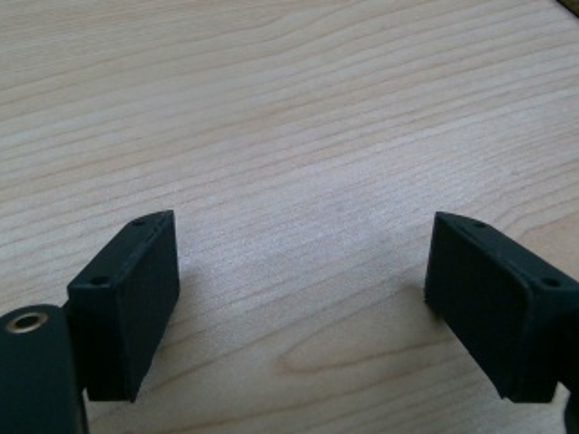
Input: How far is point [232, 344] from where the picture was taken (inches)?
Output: roughly 4.0 inches
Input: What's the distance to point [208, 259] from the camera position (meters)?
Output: roughly 0.112 meters
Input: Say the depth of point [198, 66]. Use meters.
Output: roughly 0.150 meters
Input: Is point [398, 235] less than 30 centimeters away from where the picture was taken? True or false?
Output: true
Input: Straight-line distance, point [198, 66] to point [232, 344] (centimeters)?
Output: roughly 10.6 centimeters
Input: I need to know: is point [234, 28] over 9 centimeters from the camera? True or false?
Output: true
